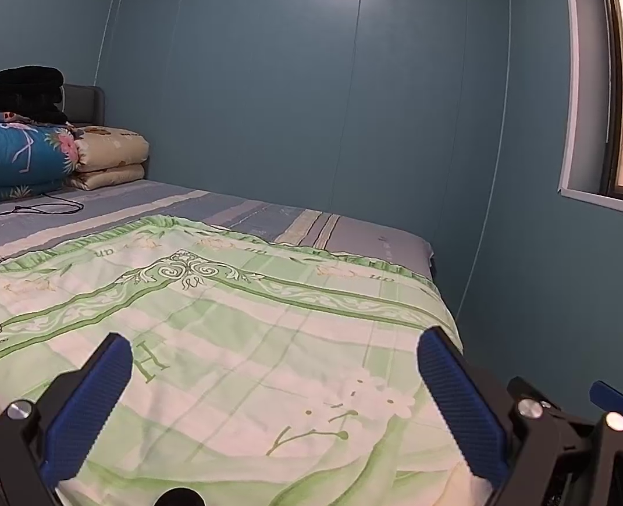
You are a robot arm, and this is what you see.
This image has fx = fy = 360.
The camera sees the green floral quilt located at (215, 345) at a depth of 54 centimeters.
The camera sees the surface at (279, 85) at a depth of 183 centimeters.
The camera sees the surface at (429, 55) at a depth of 161 centimeters.
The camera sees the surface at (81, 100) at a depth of 193 centimeters.
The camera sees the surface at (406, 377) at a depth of 51 centimeters.
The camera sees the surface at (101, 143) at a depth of 161 centimeters.
